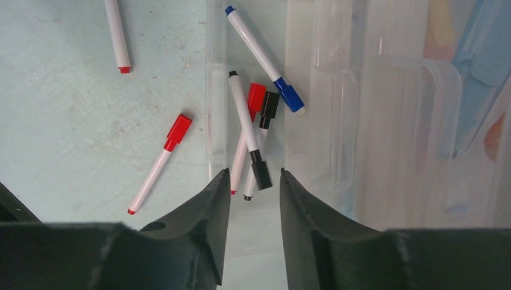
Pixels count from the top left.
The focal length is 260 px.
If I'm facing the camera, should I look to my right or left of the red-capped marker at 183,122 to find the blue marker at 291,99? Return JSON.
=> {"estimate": "left"}
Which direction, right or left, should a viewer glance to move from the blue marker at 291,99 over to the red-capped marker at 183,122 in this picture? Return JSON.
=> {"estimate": "left"}
